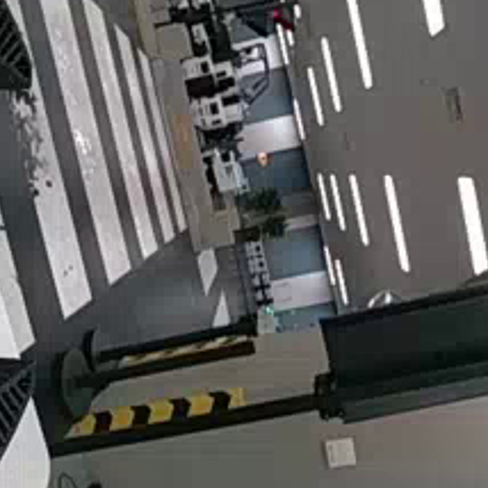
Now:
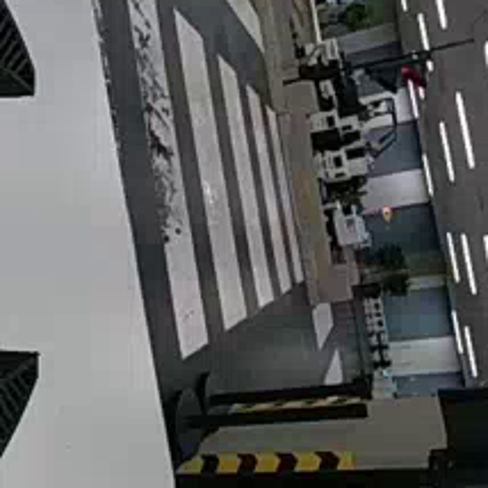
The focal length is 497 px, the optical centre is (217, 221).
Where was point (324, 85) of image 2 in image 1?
[197, 29]
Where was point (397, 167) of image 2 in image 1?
[271, 113]
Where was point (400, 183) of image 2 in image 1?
[273, 129]
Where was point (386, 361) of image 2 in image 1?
[268, 299]
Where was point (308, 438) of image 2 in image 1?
[200, 381]
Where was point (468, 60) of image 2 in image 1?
[332, 5]
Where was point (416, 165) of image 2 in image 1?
[288, 110]
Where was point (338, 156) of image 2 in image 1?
[214, 103]
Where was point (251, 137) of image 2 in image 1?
[123, 81]
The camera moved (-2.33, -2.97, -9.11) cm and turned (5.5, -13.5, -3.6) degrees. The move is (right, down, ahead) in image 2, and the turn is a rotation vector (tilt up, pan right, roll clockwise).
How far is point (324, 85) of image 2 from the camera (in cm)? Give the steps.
Same point in image 1: (197, 29)
Lens distortion: small
Corrected for the turn = (197, 29) rotated by (-5.5, 13.5, 3.6) degrees = (325, 82)
Parallax in y = 82 - 85 = -3 px, too small to triangulate
Estimated depth ≈ 906.4 cm
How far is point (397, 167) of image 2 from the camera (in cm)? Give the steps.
Same point in image 1: (271, 113)
Lens distortion: small
Corrected for the turn = (271, 113) rotated by (-5.5, 13.5, 3.6) degrees = (399, 165)
Parallax in x = 399 - 397 = 2 px, too small to triangulate
Estimated depth ≈ 1450.5 cm
